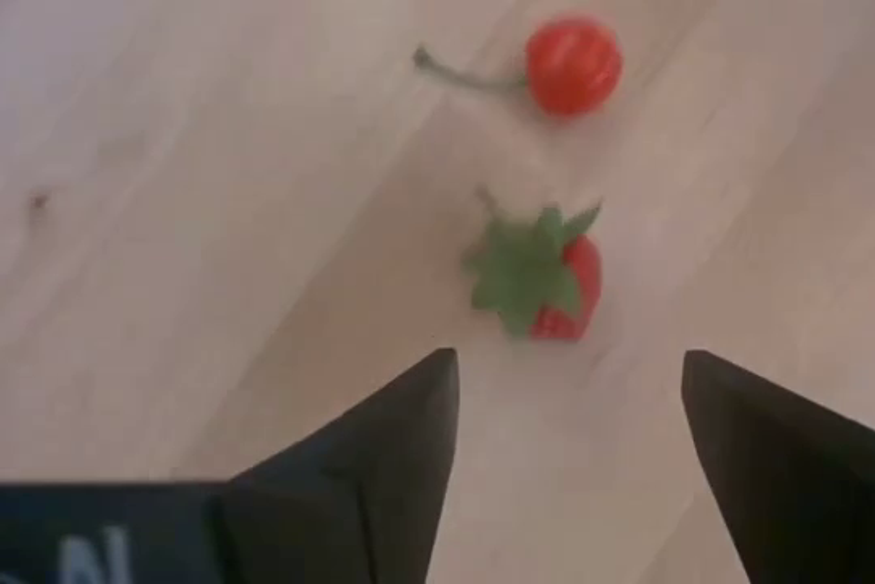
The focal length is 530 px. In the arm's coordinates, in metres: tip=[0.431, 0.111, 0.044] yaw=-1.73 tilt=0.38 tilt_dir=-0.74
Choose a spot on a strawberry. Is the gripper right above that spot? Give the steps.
Strawberry: pixel (535, 261)
Going straight down, the gripper lands at: (507, 342)
Gap right in the image ≈ 0.002 m
Gap up in the image ≈ 0.025 m
Image right, in the arm's axes = (cos(yaw), sin(yaw)) = (cos(-1.73), sin(-1.73)) = (-0.159, -0.987)
Image up, in the arm's axes = (-sin(yaw), cos(yaw)) = (0.987, -0.159)
Move = gap right × image right + gap up × image up = 0.002 × (-0.159, -0.987) + 0.025 × (0.987, -0.159) = (0.024, -0.006) m
Target = tip + move = (0.431, 0.111) + (0.024, -0.006) = (0.455, 0.105) m
Distance to move = √(0.024² + (-0.006)²) = 0.025 m
Lined up (within 0.02 m)? 0.025 ≥ 0.02, so no
